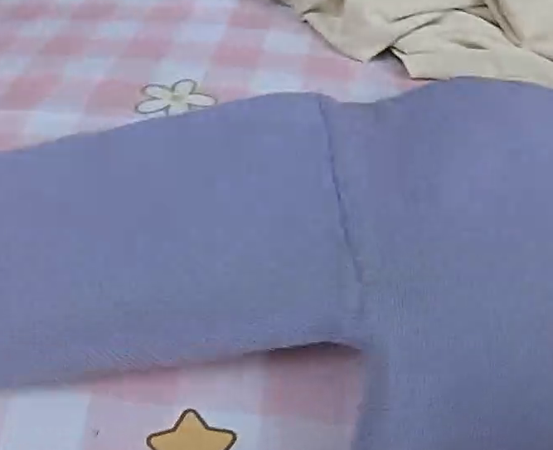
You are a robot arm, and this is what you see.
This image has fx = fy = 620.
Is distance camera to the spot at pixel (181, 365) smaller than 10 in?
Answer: Yes
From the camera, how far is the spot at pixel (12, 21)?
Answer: 378 mm
